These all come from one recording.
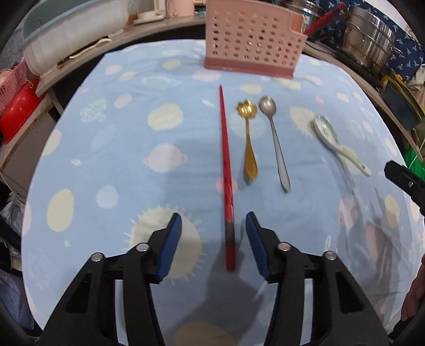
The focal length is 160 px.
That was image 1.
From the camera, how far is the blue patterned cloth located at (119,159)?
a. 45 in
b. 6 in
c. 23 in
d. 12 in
b
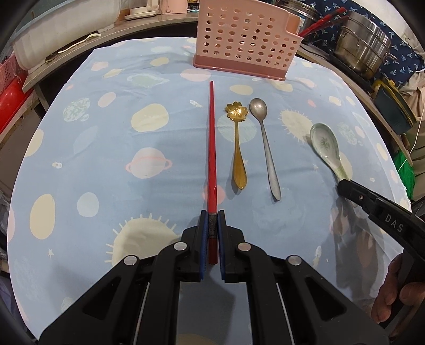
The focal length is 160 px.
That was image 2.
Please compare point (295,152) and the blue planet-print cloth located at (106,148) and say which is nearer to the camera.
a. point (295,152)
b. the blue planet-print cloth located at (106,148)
b
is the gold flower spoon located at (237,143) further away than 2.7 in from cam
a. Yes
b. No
a
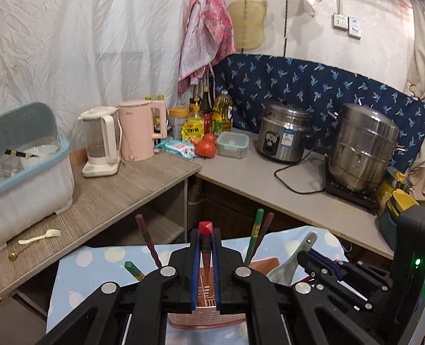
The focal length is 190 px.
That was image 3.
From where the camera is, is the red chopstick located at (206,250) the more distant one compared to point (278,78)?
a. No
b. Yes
a
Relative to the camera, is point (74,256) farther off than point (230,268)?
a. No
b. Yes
b
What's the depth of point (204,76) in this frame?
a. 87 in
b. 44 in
b
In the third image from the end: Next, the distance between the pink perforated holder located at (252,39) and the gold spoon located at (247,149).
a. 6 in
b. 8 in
b
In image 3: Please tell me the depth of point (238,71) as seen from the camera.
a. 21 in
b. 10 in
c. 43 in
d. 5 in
c
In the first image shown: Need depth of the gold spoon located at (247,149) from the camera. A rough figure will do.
7 in
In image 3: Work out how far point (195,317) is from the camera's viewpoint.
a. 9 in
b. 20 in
a
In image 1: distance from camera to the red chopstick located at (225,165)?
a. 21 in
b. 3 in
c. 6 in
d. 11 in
c
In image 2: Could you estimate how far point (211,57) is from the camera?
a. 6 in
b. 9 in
b
